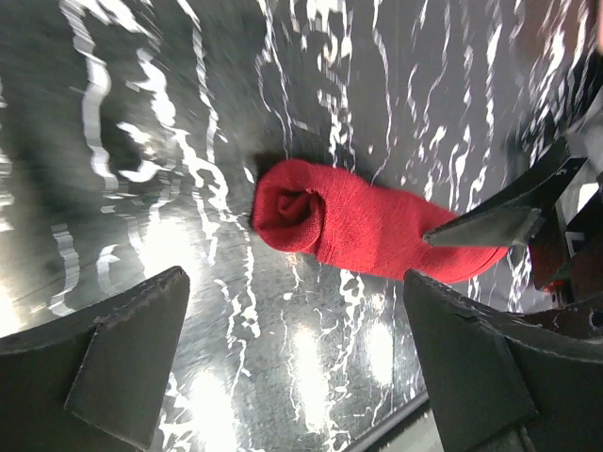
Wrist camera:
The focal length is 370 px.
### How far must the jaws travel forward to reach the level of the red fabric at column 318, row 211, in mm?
61 millimetres.

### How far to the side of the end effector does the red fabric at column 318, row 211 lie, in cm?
Right: 1.1 centimetres.

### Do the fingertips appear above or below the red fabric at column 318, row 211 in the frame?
Below.

